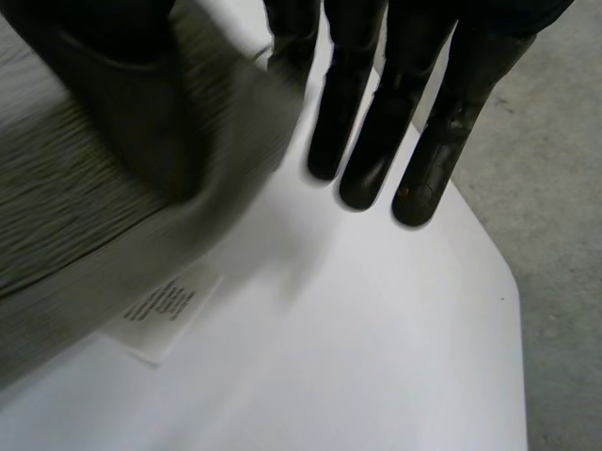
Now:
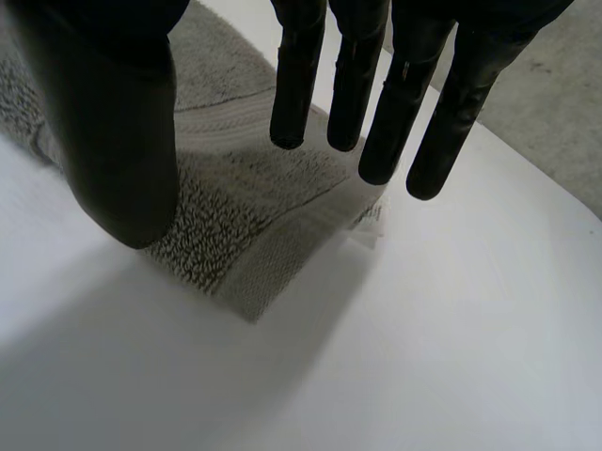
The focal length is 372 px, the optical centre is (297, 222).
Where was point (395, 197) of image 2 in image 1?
[253, 258]
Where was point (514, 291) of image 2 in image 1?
[379, 412]
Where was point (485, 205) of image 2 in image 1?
[390, 268]
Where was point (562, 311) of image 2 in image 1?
[434, 432]
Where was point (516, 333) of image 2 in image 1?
out of view
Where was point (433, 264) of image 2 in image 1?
[267, 380]
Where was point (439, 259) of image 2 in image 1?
[282, 370]
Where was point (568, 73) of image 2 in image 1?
[530, 120]
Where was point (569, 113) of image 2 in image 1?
[519, 163]
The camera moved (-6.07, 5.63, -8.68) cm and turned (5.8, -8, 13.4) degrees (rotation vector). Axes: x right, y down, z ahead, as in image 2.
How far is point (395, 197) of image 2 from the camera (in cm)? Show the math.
Same point in image 1: (253, 258)
Lens distortion: small
Without the rotation = (253, 258) rotated by (-5.8, 8, -13.4) degrees = (318, 299)
Parallax in y = 299 - 197 = 102 px
Pixels from centre = 299 - 222 = 77 px
Depth = (focal length × move down - pixels from centre × move ahead) / parallax = (372 × 5.63 - 77 × (-8.68)) / 102 = (2094.36 - (-668.36)) / 102 = 2762.72 / 102 = 27.1 cm
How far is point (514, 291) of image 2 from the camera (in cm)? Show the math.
Same point in image 1: (379, 412)
Lens distortion: small
Without the rotation = (379, 412) rotated by (-5.8, 8, -13.4) degrees = (494, 440)
Parallax in y = 440 - 291 = 149 px
Pixels from centre = 440 - 222 = 218 px
Depth = (focal length × move down - pixels from centre × move ahead) / parallax = (372 × 5.63 - 218 × (-8.68)) / 149 = (2094.36 - (-1892.24)) / 149 = 3986.6 / 149 = 26.8 cm
